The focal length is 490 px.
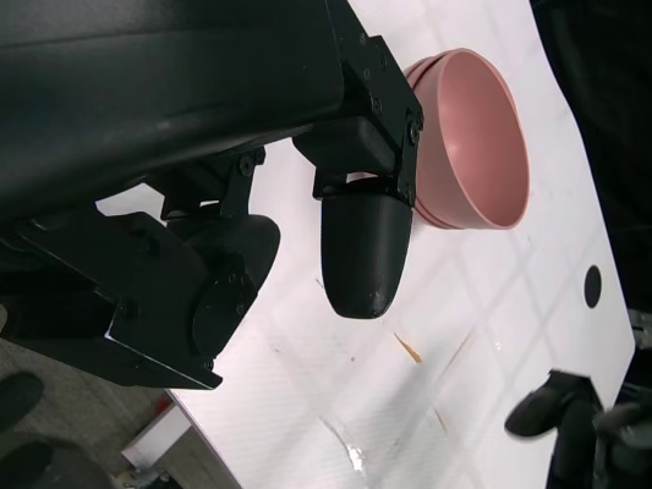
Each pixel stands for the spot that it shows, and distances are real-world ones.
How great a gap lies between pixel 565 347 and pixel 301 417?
40.7 cm

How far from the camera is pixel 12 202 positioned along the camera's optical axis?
5.7 centimetres

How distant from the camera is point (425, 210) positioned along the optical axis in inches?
12.64

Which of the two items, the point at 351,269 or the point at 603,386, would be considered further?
the point at 603,386

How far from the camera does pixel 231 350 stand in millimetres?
292

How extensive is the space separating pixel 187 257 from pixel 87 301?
2.0cm

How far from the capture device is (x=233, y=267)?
110mm

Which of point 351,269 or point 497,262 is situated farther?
point 497,262

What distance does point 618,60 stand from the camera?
0.778 meters

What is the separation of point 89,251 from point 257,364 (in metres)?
0.240

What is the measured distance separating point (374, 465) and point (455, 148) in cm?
25.3

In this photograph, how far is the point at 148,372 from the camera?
9.4cm

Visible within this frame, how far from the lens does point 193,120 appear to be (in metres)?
0.066

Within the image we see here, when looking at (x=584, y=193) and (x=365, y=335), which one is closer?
(x=365, y=335)

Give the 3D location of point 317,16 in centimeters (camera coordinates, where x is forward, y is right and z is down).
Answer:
(8.4, -0.1, -4.0)

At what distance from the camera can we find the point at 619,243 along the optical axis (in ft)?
3.230

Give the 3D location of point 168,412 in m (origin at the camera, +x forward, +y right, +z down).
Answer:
(0.961, -0.305, 0.326)

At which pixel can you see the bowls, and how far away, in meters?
(475, 138), 0.368 meters
